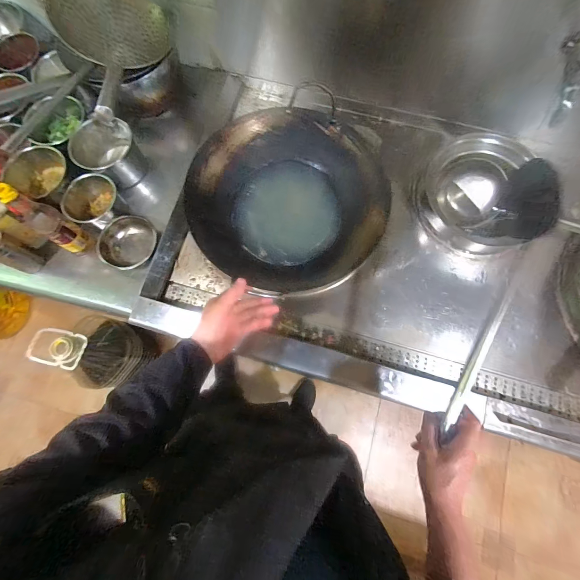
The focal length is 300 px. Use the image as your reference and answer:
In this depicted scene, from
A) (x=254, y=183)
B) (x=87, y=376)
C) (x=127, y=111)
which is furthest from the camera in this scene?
(x=87, y=376)

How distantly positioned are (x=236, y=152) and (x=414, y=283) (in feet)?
1.763

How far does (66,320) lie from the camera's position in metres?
1.323

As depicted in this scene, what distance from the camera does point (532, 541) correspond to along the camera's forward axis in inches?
54.06

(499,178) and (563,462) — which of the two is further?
(563,462)

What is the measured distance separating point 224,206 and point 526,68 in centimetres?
82.5

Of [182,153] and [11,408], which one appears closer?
[182,153]

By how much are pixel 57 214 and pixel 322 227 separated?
1.986 feet

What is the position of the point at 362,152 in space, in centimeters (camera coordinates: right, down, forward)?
(16.2, -30.6, 66.4)

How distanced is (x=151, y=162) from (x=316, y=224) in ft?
1.670

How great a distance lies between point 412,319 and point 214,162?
1.986ft

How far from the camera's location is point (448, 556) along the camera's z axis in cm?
37.8

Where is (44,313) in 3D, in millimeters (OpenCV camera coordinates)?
(-1094, 103, 1306)

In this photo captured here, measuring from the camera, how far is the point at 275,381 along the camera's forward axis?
4.576 ft

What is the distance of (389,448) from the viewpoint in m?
1.368

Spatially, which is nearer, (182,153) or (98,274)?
(98,274)

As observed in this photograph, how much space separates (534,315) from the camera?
2.422ft

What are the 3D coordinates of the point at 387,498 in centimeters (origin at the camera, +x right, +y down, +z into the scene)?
(43.3, 92.8, 134.1)

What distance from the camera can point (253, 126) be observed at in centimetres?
67.2

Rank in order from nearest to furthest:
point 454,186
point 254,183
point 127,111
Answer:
point 254,183 < point 127,111 < point 454,186

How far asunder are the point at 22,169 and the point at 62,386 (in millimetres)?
1128

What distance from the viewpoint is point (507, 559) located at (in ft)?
4.391

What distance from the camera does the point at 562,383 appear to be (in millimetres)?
717
